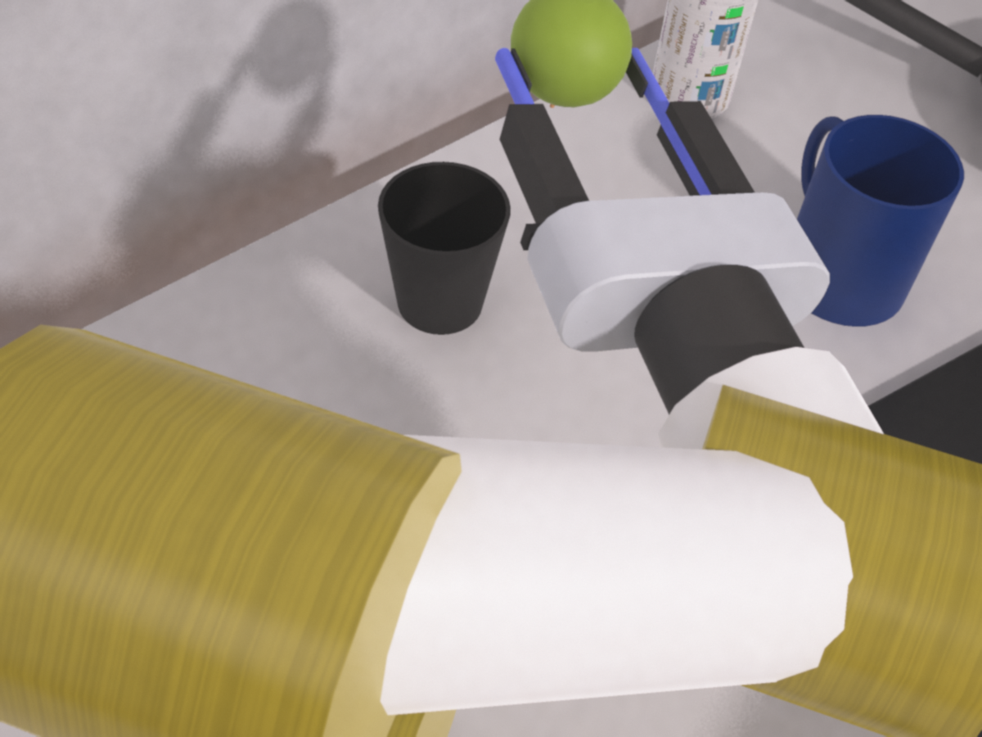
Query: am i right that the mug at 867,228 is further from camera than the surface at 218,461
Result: Yes.
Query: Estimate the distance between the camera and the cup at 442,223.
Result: Approx. 818 millimeters.
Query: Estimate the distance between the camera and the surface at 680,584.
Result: Approx. 354 millimeters.
